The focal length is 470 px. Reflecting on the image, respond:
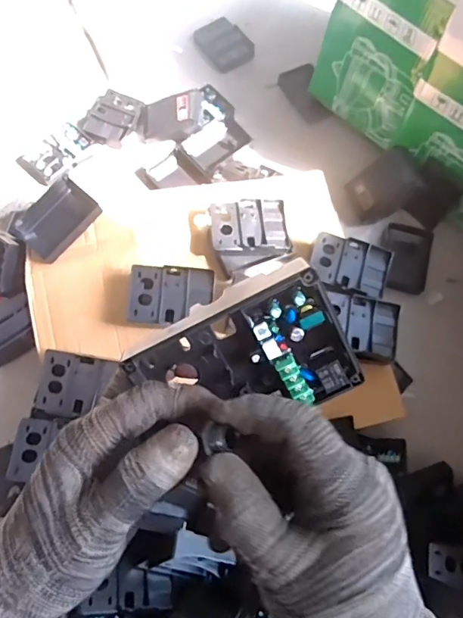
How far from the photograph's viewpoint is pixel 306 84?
3.131ft

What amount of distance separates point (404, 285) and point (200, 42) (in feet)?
2.170

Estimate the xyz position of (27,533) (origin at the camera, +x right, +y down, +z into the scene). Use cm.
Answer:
(-9.9, 10.9, 22.9)

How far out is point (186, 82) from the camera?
1.009 metres

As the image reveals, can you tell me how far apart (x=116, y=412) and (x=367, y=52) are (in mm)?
786

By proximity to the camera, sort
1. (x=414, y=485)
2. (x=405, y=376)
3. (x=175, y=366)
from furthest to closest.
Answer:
(x=405, y=376), (x=414, y=485), (x=175, y=366)

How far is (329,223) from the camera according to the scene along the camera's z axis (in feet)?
2.663

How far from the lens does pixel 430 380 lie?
31.52 inches

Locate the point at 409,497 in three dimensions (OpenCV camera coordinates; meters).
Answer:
(0.260, 0.275, 0.687)

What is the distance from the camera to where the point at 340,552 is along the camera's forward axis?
0.208 m

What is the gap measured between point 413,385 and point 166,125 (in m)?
0.665

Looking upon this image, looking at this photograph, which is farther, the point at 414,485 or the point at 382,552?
the point at 414,485

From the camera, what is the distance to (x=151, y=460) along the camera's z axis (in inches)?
8.96

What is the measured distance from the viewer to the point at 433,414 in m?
0.764

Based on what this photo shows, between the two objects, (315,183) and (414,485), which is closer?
(414,485)

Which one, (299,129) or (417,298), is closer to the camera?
(417,298)

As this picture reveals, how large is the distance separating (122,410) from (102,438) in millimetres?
17

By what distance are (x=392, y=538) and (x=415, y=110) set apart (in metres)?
0.755

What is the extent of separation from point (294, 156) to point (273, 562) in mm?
917

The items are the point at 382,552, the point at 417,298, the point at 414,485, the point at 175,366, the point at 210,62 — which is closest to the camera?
the point at 382,552

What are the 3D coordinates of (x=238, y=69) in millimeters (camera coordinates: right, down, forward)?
(15, -514, 1013)

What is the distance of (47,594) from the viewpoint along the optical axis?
0.735ft

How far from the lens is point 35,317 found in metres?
0.729
